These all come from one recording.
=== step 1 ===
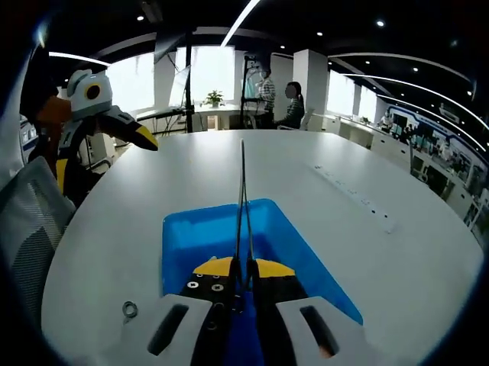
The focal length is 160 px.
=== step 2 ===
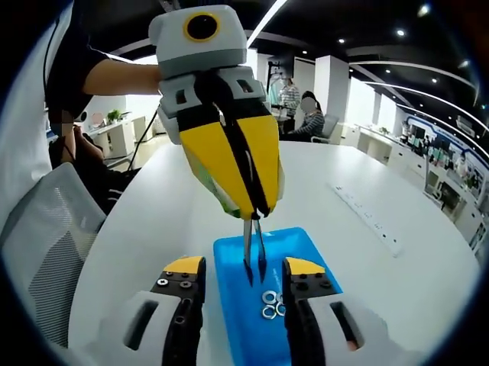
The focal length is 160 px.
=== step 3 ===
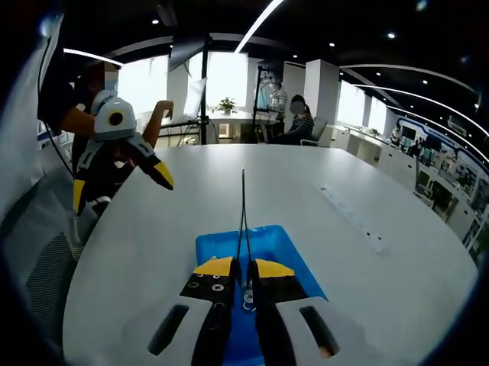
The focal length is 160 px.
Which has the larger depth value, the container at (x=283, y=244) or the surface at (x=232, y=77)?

surface at (x=232, y=77)

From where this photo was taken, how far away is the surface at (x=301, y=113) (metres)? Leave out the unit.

1.930

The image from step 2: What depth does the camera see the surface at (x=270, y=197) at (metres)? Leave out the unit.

0.063

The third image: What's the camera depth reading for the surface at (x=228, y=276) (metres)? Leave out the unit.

0.082

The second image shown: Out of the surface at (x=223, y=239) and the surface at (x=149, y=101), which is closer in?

surface at (x=223, y=239)

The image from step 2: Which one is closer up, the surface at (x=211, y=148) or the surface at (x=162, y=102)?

surface at (x=211, y=148)

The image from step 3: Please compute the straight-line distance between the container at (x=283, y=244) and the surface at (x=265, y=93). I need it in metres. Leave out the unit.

2.000

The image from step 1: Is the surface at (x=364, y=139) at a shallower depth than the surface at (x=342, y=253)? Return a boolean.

false

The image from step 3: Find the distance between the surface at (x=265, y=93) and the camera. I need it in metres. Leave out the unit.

1.764

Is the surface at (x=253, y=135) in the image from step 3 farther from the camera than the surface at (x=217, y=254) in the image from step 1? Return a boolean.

true

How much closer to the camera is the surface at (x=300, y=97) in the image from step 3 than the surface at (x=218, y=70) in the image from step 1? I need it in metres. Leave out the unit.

1.521

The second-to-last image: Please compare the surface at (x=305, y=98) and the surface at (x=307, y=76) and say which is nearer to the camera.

surface at (x=305, y=98)

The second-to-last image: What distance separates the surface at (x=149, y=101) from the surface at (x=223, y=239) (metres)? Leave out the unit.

4.767

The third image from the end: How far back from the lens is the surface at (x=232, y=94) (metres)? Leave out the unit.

3.792

